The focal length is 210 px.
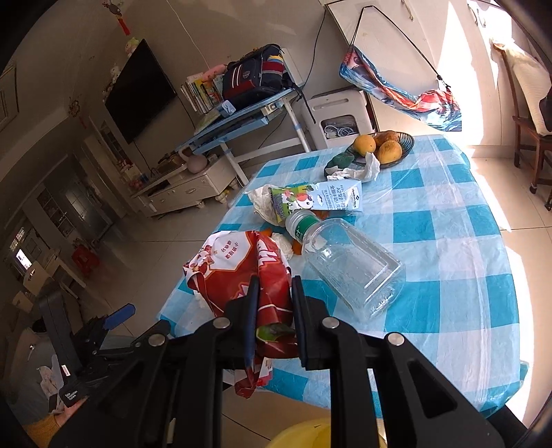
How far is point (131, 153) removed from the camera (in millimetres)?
2328

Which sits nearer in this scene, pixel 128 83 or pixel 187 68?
pixel 187 68

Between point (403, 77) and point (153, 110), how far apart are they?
2.067m

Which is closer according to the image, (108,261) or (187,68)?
(187,68)

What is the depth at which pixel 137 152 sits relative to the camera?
2258mm

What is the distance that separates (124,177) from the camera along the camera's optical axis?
244.4 cm

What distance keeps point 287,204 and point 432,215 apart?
197mm

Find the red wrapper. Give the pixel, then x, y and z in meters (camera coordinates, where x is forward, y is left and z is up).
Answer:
(238,272), at (0.134, 0.024, -0.027)

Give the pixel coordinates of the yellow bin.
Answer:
[311, 434]

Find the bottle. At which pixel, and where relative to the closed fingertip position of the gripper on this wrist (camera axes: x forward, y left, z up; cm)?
[348,265], offset (4.7, -6.3, 0.6)

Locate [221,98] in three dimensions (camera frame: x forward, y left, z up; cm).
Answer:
(126.6, 38.8, 94.9)

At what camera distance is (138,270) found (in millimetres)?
1598

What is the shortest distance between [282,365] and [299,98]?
3.883 feet

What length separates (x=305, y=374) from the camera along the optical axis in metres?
0.164

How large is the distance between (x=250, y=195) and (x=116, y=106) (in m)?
2.680

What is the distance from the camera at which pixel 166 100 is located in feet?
4.766

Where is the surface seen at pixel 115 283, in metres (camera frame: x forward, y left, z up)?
(1.691, 1.663, -0.539)

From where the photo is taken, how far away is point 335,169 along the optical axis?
1.199 ft

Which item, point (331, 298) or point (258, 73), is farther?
point (258, 73)

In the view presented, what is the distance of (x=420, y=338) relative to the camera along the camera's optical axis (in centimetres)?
13.8
